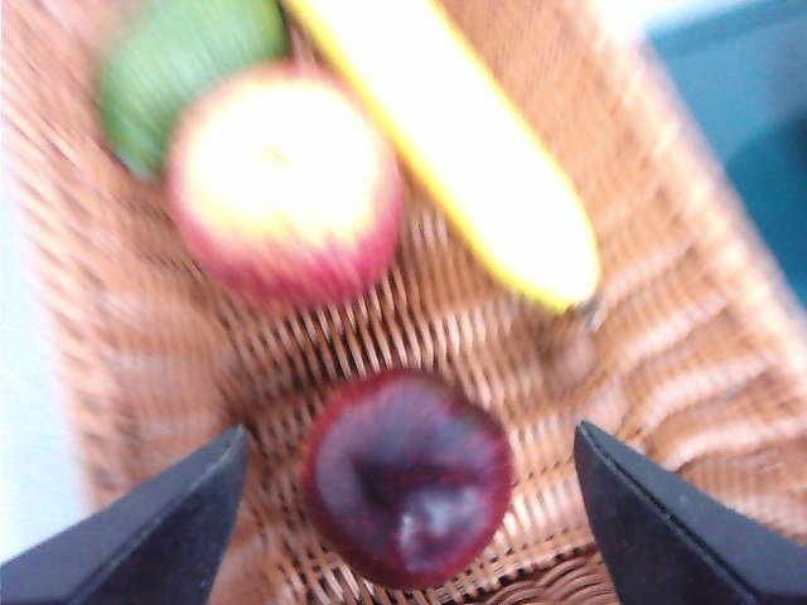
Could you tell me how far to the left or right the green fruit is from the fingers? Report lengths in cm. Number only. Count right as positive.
-7.9
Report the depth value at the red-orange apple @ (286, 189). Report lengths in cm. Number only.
16.0
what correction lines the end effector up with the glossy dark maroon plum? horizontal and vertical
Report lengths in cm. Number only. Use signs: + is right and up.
-0.2, -2.0
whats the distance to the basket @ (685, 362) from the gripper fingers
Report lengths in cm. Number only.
10.5
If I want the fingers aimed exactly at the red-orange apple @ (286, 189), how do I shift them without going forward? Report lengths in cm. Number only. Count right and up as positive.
-3.6, 4.5
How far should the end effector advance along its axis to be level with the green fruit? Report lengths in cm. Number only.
10.3
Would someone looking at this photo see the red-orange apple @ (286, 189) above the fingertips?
yes
